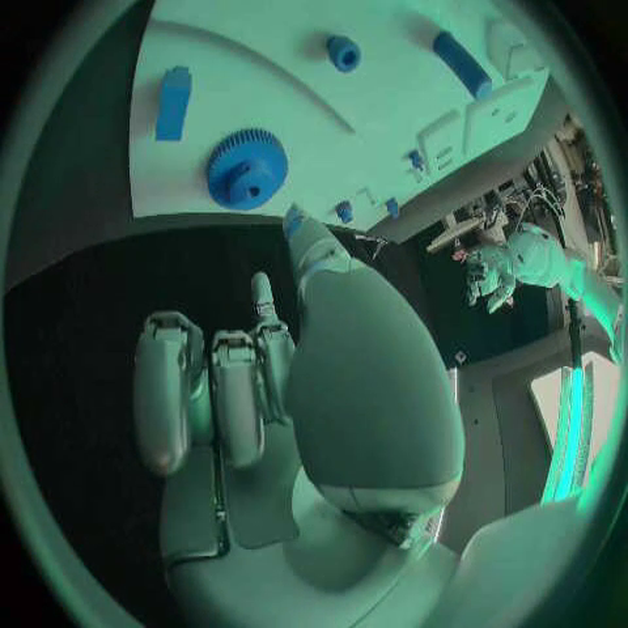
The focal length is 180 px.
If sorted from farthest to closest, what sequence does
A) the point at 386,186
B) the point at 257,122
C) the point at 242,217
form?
the point at 386,186 > the point at 242,217 > the point at 257,122

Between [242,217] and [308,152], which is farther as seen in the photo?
[242,217]

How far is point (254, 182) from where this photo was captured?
4.20 inches

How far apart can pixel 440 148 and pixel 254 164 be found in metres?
0.219

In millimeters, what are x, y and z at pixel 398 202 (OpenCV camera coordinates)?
(166, -168, 281)

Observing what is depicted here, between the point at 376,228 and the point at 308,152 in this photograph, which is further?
the point at 376,228

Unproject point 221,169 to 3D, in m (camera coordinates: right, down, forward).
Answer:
(-0.058, -0.077, 0.094)

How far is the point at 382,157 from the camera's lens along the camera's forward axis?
0.511ft

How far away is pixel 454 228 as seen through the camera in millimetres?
1134

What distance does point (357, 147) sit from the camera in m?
0.132

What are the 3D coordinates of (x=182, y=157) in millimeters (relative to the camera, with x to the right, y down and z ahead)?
(-79, -78, 77)

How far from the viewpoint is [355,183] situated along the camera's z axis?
190 mm

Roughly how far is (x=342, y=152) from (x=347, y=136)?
17mm

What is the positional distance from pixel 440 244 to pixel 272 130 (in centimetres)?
175.1

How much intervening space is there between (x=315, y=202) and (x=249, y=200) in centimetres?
10.4

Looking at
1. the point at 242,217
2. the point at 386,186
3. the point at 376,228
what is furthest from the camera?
the point at 376,228

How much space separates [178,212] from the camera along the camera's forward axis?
0.376 feet

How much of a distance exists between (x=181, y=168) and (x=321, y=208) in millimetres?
171

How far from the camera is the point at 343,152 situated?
13.4 centimetres

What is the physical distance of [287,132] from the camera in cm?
9.7

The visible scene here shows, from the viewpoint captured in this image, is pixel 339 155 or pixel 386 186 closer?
pixel 339 155

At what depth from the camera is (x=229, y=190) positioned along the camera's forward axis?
0.343 ft
